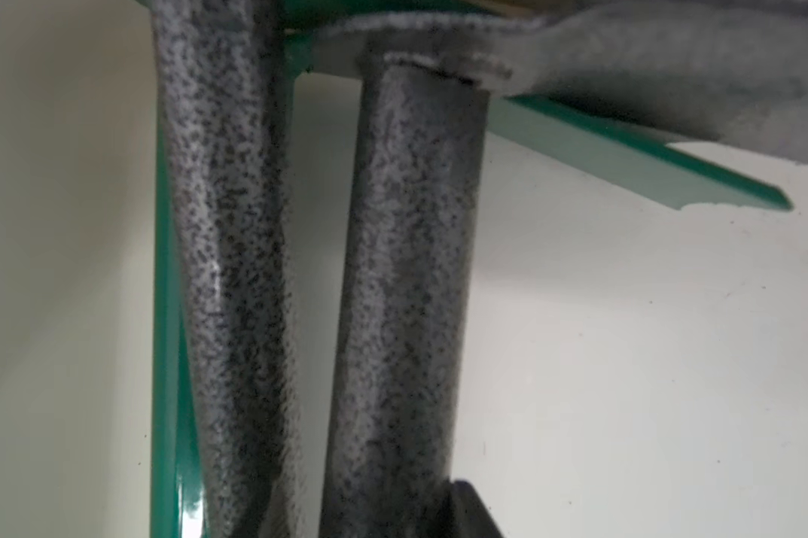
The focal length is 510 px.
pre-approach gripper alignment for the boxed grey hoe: 1.0 cm right, 4.5 cm up.
